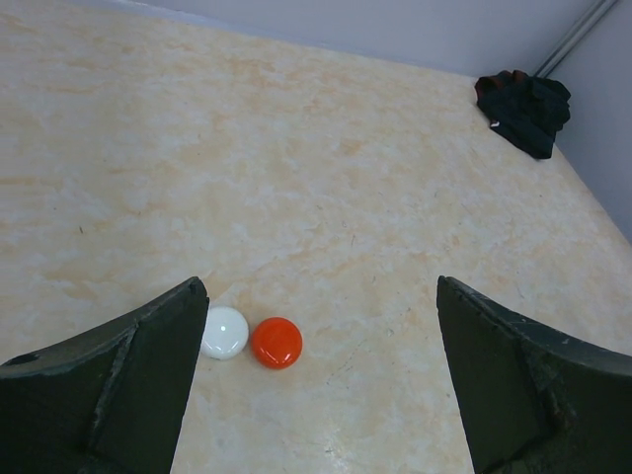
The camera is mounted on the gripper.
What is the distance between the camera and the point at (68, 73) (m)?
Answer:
0.471
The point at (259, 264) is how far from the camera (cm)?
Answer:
42.0
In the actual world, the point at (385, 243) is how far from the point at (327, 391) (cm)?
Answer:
20.8
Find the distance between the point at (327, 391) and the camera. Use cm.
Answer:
37.1
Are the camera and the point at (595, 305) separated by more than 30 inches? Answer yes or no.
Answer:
no
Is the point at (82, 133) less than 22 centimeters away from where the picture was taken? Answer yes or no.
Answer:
no
